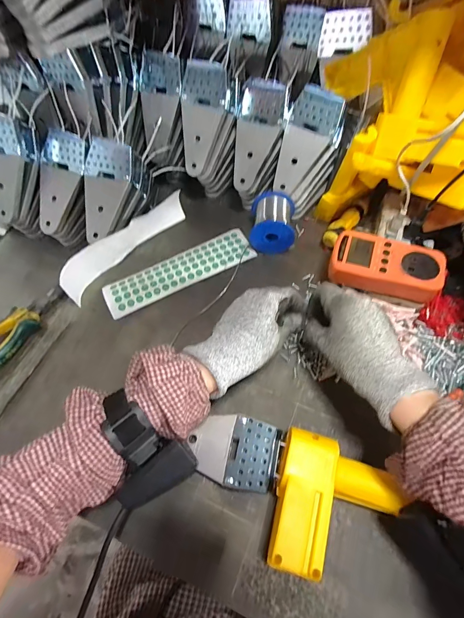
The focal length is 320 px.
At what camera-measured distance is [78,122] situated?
437mm

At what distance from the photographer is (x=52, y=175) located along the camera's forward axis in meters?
0.457

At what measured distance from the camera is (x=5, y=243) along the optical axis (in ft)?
1.669

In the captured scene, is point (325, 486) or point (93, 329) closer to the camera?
point (325, 486)

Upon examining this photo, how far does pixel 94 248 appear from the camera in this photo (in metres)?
0.430

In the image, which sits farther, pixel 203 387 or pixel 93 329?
pixel 93 329

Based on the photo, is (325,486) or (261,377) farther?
(261,377)

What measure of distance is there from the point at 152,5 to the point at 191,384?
57.0 cm

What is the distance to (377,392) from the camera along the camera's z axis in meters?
0.276

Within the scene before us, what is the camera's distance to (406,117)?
375mm

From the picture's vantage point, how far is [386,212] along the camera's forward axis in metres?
0.463

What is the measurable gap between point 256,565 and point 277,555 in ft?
0.181

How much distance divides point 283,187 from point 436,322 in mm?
269

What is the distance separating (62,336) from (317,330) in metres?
0.330

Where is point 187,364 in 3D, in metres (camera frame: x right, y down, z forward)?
(-0.041, 0.052, 0.299)

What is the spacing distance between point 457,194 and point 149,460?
447 millimetres

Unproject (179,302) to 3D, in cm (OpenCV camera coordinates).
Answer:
(-7.3, -1.0, 44.3)

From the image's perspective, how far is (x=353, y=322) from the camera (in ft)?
1.022

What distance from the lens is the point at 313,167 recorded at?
1.485ft

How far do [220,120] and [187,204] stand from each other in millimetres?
133

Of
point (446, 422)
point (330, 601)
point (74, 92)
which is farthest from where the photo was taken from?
point (74, 92)

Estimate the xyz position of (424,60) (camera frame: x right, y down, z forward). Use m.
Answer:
(0.209, -0.270, 0.349)

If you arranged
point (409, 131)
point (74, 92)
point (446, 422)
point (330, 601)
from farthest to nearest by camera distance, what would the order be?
point (74, 92) → point (409, 131) → point (330, 601) → point (446, 422)
